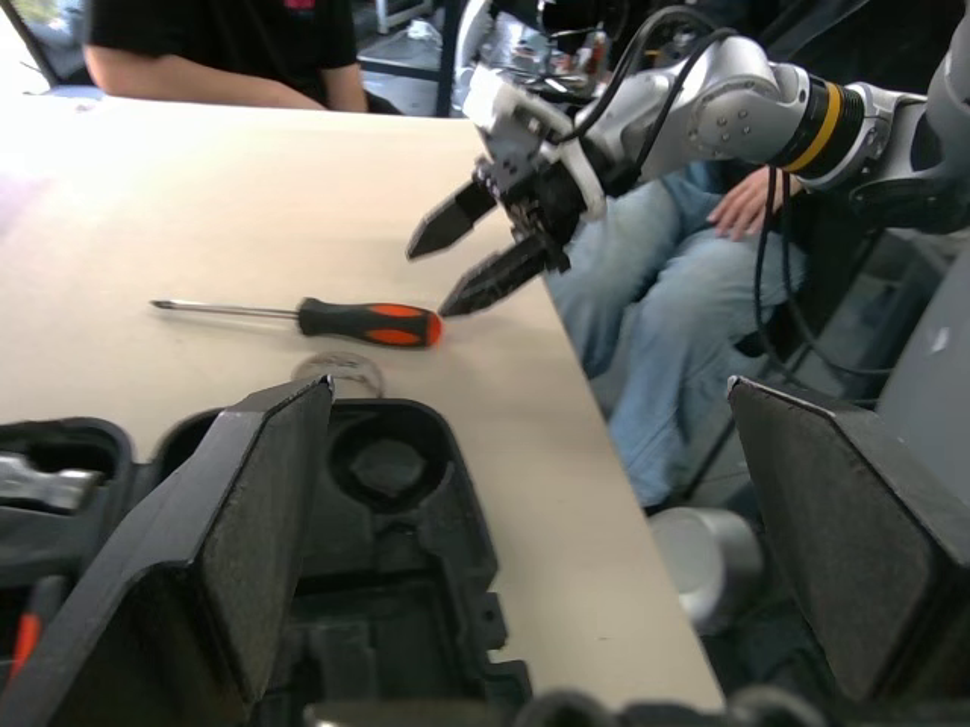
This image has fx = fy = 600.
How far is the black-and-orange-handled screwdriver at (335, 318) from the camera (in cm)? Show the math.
True size ≈ 18.4 cm
Endpoints: (161, 299), (441, 331)
Apparent size = sqrt((441 - 161)^2 + (331 - 299)^2) = 282 px
Distance = focal length * true size / apparent size = 600 * 18.4 / 282 = 39.1 cm
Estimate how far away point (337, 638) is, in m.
0.22
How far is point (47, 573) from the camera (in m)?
0.23
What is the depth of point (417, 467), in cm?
29.7
